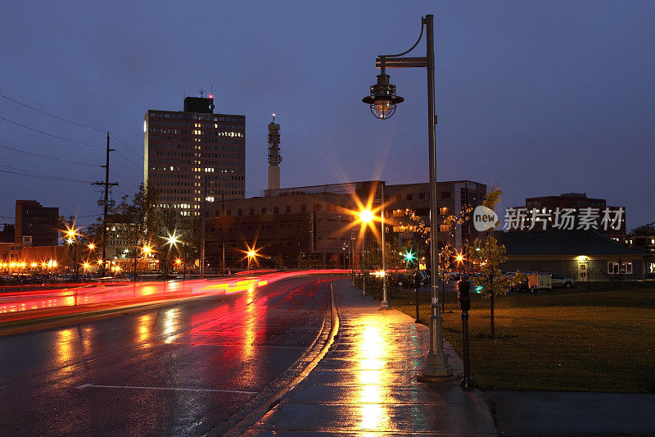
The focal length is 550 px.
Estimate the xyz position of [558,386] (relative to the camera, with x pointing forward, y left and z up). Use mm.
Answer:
(9047, -3808, -2763)

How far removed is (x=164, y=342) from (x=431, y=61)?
10613mm

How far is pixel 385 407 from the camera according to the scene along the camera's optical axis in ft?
26.2

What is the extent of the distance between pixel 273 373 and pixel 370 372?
2008 mm

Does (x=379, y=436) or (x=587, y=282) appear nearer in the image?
(x=379, y=436)

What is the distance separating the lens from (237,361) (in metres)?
12.5

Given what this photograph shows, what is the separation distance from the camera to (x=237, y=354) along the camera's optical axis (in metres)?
13.6

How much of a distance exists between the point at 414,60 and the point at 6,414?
9272mm

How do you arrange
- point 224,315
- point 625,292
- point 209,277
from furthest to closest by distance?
point 209,277 → point 625,292 → point 224,315

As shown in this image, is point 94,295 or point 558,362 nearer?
point 558,362

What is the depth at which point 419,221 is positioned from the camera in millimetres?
29625

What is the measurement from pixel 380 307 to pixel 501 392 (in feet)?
59.0

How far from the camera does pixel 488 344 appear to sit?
1409cm

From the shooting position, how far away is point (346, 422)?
283 inches

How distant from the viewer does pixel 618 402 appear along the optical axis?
25.9 feet

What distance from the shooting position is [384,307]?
2625cm

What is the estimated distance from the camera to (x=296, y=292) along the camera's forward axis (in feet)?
153

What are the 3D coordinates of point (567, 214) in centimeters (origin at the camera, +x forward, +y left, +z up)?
(6844, -2993, 51)

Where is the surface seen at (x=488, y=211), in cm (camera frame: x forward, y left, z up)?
(1850, -542, 25)

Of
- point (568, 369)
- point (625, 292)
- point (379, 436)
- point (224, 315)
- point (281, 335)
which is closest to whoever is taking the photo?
point (379, 436)

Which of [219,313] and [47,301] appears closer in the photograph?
[219,313]

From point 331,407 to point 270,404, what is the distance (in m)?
0.96

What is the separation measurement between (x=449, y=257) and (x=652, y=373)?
1550 centimetres
